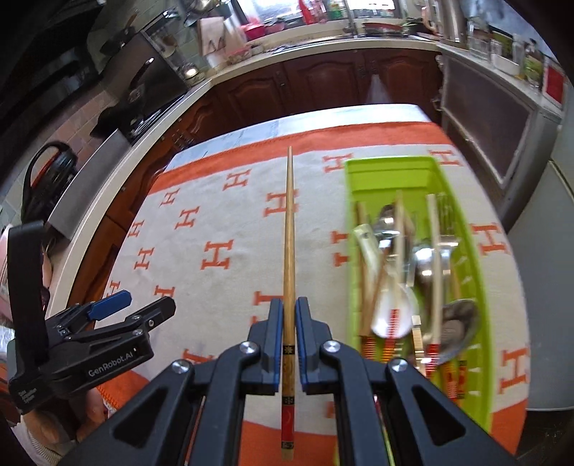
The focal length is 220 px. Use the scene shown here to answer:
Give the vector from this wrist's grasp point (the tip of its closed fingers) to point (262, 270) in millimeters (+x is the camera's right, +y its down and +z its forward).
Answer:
(-30, -10, 122)

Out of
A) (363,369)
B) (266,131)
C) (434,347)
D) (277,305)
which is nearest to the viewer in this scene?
(363,369)

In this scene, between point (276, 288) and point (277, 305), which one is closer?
point (277, 305)

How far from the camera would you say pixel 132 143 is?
52.9 centimetres

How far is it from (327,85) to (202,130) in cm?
59.0

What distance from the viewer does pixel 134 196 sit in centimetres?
51.4

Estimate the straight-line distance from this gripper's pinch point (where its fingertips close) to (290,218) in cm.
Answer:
6.2

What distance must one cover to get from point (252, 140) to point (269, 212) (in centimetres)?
24.1

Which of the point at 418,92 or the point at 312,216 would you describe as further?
the point at 418,92

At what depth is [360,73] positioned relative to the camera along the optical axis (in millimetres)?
703

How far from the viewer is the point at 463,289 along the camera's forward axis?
15.4 cm

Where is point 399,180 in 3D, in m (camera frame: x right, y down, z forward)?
(0.140, -0.084, 0.241)

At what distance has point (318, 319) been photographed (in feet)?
0.665

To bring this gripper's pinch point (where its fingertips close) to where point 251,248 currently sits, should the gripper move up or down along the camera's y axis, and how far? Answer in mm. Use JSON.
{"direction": "up", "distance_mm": 35}

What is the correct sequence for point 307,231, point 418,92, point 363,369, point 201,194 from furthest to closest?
1. point 418,92
2. point 201,194
3. point 307,231
4. point 363,369

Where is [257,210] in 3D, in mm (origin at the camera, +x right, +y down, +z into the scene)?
(-43, -51, 305)

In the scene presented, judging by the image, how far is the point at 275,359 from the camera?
0.245ft

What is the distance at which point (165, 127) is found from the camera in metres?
0.580

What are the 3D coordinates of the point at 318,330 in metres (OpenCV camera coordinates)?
(0.014, 0.038, 0.095)

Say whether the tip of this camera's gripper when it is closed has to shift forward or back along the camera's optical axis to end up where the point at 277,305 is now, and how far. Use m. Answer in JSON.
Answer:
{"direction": "back", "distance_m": 0.019}

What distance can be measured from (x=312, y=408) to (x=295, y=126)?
0.481 metres

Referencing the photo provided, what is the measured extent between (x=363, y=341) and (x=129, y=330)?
0.590 ft

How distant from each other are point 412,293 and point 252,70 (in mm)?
1059

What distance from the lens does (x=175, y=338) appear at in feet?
0.774

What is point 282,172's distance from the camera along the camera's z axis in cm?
33.5

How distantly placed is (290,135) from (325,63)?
66.9 cm

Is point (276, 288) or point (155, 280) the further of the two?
point (155, 280)
